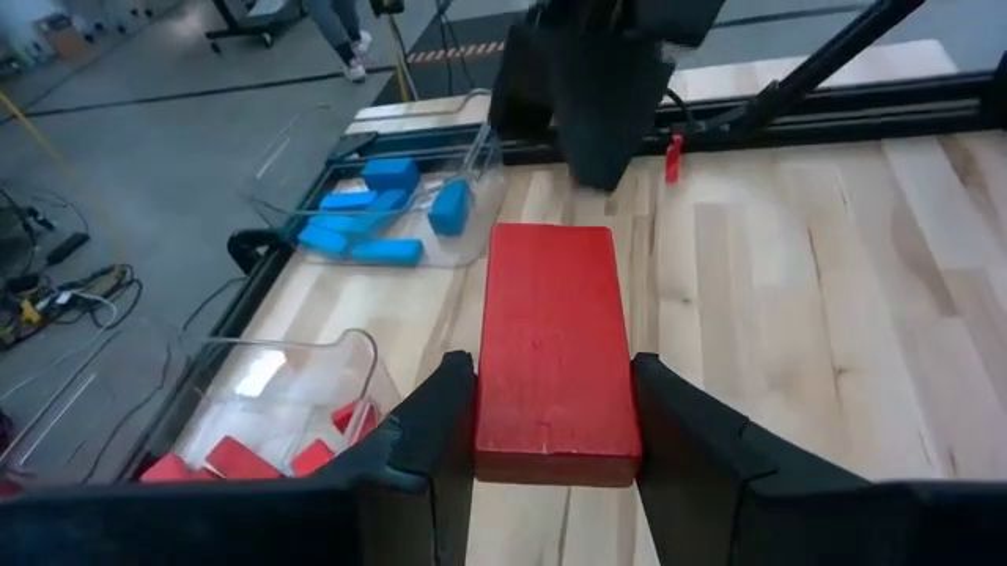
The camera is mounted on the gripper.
Comparing the small red clip with the red block near (x=557, y=431), the nearer to the camera is the red block.
The true width of the red block near (x=557, y=431) is 29 mm.
